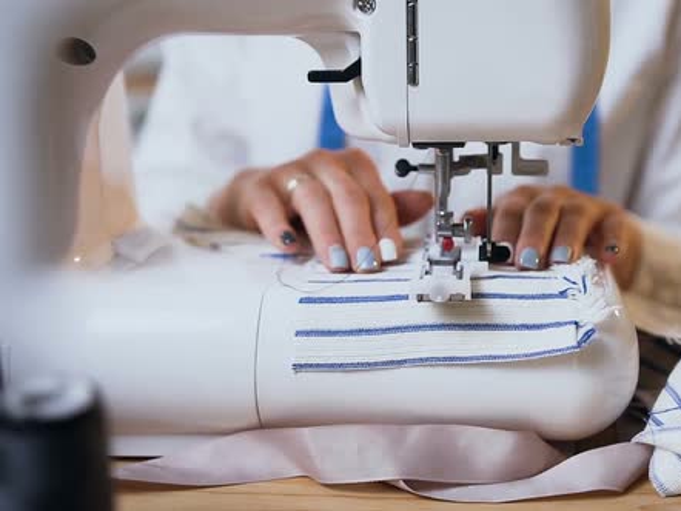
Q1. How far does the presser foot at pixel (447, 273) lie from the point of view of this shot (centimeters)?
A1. 47.8

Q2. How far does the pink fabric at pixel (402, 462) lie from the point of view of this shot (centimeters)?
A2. 46.3

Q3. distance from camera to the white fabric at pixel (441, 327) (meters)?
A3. 0.467

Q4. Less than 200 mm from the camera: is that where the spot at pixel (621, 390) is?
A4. Nope

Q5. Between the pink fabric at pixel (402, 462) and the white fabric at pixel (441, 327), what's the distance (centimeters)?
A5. 4.5

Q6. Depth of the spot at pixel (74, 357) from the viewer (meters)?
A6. 0.473

